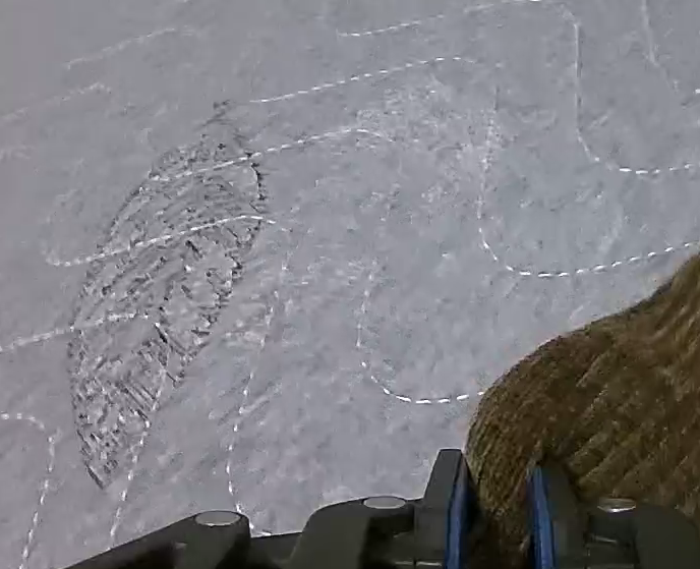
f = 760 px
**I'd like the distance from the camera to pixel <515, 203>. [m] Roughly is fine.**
0.21m

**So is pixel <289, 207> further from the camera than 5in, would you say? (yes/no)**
yes

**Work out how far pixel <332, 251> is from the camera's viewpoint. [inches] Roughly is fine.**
9in

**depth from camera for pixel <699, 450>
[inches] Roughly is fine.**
5in

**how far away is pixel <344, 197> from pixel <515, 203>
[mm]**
54mm

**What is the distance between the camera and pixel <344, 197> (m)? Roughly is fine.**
0.23m

